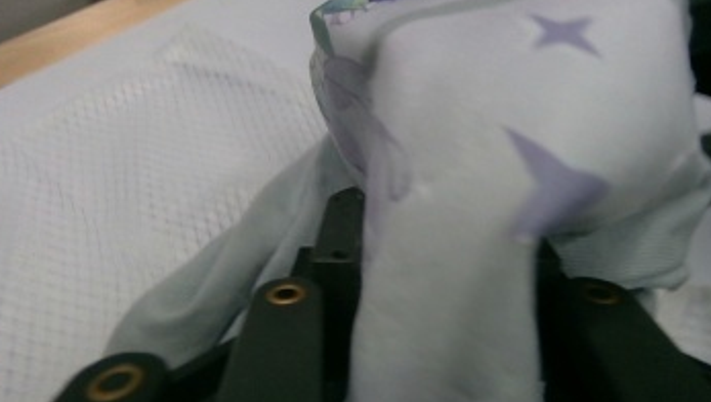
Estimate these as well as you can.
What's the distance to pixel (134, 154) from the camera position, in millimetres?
Somewhere near 251 mm.
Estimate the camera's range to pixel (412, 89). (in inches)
I'd say 2.6 in.
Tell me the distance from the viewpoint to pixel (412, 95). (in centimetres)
6.5 cm from the camera.
